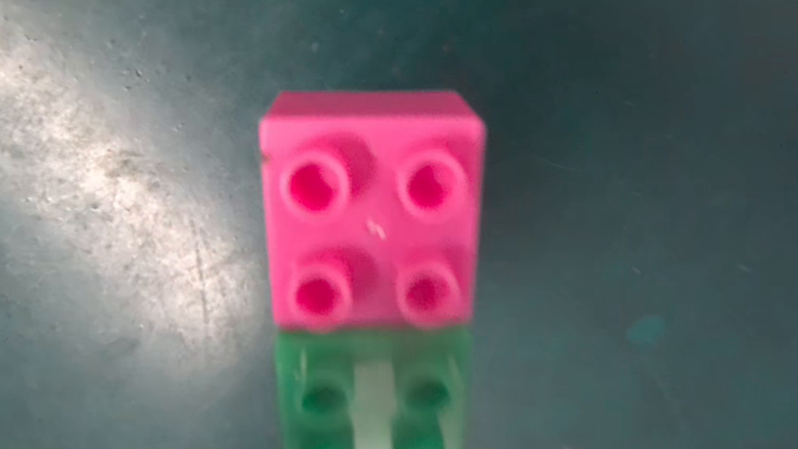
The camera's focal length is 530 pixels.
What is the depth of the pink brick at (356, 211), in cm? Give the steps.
Actual span ~ 3.3 cm
Endpoints: (265, 211), (479, 211)
Span in the image = 479 - 265 = 214 px
Distance = focal length * actual span / span in the image = 530 * 3.3 / 214 = 8.2 cm
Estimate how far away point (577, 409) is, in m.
0.224
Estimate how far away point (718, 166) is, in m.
0.194
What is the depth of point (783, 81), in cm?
18.6
